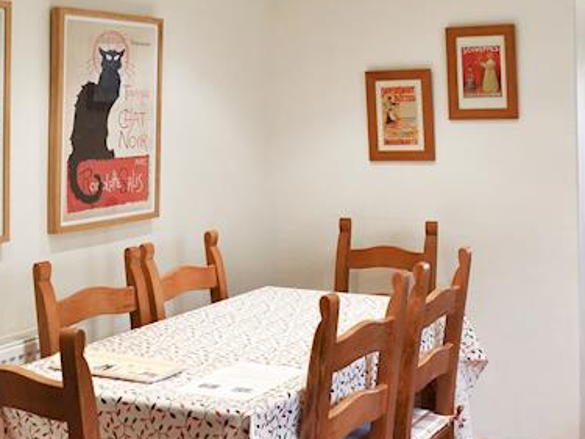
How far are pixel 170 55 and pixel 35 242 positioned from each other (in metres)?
0.97

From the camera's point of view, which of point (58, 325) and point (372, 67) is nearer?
point (58, 325)

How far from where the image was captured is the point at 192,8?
4271mm

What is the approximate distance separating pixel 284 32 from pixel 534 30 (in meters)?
1.07

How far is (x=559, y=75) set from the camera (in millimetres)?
4215

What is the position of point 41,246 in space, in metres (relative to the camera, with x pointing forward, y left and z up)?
(3.58, 0.79, -0.08)

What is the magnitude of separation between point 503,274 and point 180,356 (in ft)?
5.58

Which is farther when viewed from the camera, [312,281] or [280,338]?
[312,281]

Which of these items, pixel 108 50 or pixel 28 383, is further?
pixel 108 50

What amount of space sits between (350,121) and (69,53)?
1407mm

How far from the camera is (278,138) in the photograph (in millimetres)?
4807

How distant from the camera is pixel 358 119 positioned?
4.63 m

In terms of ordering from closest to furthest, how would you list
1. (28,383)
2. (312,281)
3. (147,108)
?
(28,383)
(147,108)
(312,281)

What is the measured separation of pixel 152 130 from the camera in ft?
13.2

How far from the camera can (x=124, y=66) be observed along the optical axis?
12.6ft

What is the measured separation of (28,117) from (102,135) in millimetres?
327

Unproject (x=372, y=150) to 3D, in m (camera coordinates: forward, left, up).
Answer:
(4.60, -0.32, 0.28)

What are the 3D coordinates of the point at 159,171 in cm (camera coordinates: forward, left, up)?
(408, 47, 17)

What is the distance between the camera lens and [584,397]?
4.37 m

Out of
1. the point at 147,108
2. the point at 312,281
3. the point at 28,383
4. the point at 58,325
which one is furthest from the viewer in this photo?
the point at 312,281

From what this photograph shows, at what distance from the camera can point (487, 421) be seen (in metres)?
4.49

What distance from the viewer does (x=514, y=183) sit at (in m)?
4.34

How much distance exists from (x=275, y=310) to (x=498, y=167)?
3.72ft
